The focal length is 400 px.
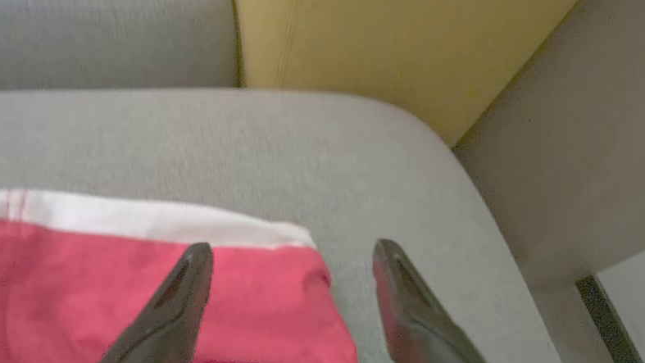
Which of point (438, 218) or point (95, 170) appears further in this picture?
point (438, 218)

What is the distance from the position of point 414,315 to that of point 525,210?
501 millimetres

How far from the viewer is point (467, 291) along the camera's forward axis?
10.08 inches

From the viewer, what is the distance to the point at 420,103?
0.450 metres

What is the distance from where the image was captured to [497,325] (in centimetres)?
24.7

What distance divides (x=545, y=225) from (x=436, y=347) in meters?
0.497

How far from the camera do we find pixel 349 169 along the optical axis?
0.957ft

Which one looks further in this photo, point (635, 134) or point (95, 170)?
point (635, 134)

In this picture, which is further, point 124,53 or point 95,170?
point 124,53

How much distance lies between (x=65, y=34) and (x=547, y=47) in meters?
0.485

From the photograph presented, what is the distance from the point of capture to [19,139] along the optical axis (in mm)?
233

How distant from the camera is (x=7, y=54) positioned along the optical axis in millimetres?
350

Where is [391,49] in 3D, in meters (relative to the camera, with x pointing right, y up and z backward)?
(0.061, 0.118, -0.385)

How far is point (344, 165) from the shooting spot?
29.4 cm

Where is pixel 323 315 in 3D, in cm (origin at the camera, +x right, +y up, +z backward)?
(0.0, -6.1, -17.8)

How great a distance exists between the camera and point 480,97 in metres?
0.470

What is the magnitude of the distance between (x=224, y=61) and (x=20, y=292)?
355mm
